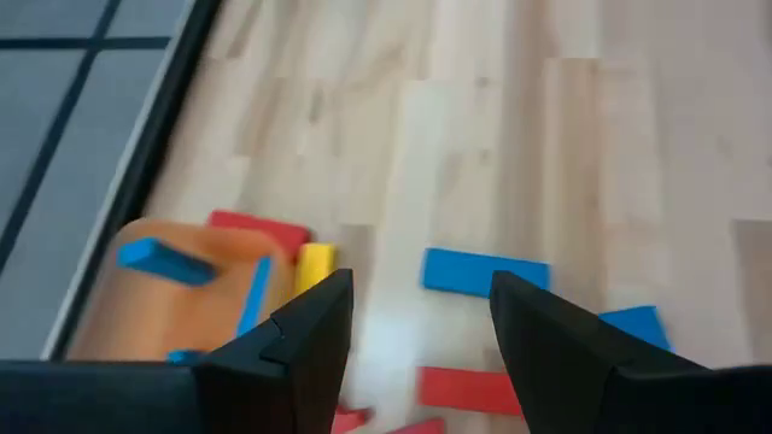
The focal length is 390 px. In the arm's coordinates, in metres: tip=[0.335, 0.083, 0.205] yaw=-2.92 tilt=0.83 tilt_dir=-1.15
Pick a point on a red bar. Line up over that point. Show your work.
Red bar: pixel (469, 388)
Going straight down, the gripper lands at: (461, 364)
Gap right in the picture ≈ 0.005 m
Gap up in the picture ≈ -0.016 m
Picture right, in the arm's axes = (cos(yaw), sin(yaw)) = (cos(-2.92), sin(-2.92)) = (-0.976, -0.220)
Picture up, in the arm's axes = (-sin(yaw), cos(yaw)) = (0.220, -0.976)
Move = gap right · picture right + gap up · picture up = 0.005 · (-0.976, -0.220) + (-0.016) · (0.220, -0.976) = (-0.008, 0.015) m
New position = tip + move = (0.335, 0.083) + (-0.008, 0.015) = (0.327, 0.098) m
Distance to move = √((-0.008)² + 0.015²) = 0.017 m
Lined up before moving (within 0.02 m)? 0.017 < 0.02, so yes
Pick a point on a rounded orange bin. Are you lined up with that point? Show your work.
Rounded orange bin: pixel (181, 289)
Going straight down, the gripper lands at: (461, 364)
Gap right in the picture ≈ -0.232 m
Gap up in the picture ≈ 0.063 m
Picture right, in the arm's axes = (cos(yaw), sin(yaw)) = (cos(-2.92), sin(-2.92)) = (-0.976, -0.220)
Picture up, in the arm's axes = (-sin(yaw), cos(yaw)) = (0.220, -0.976)
Move = gap right · picture right + gap up · picture up = -0.232 · (-0.976, -0.220) + 0.063 · (0.220, -0.976) = (0.240, -0.010) m
New position = tip + move = (0.335, 0.083) + (0.240, -0.010) = (0.575, 0.073) m
Distance to move = √(0.240² + (-0.010)²) = 0.240 m
Lined up (within 0.02 m)? 0.240 ≥ 0.02, so no
